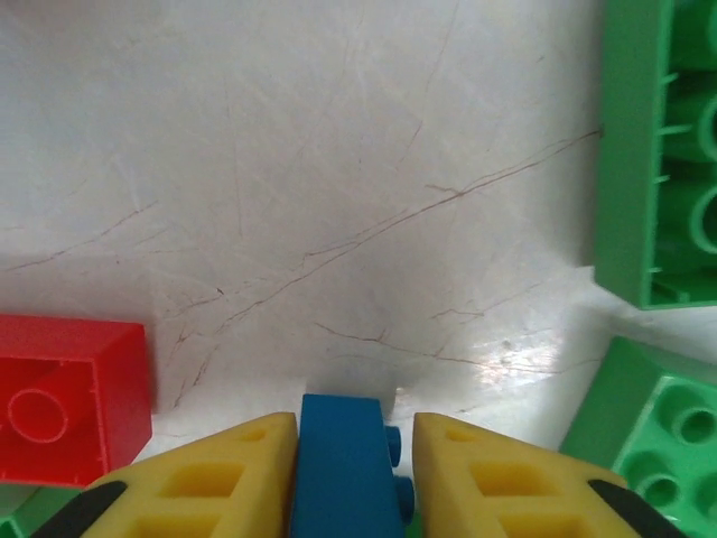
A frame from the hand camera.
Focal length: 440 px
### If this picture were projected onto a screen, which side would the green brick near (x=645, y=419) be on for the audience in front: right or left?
Right

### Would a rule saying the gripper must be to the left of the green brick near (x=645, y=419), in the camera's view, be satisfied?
Yes

